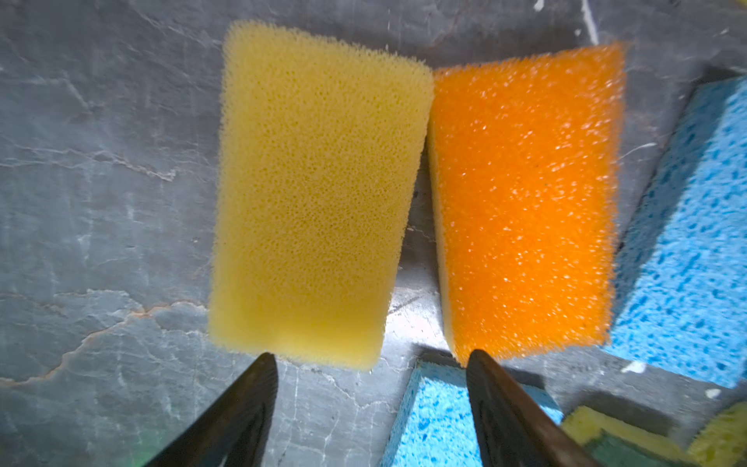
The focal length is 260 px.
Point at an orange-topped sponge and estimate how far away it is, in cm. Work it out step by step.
Location: (526, 202)
Edge pixels: (522, 58), (547, 352)
Size in pixels = sqrt((547 - 522)^2 + (352 - 58)^2) = 295 px
Actual size ≈ 11.3 cm
Distance from the camera = focal length * actual size / size in pixels = 260 * 11.3 / 295 = 10.0 cm
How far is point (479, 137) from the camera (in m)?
0.097
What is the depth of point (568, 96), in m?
0.095
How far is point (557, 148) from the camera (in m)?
0.098
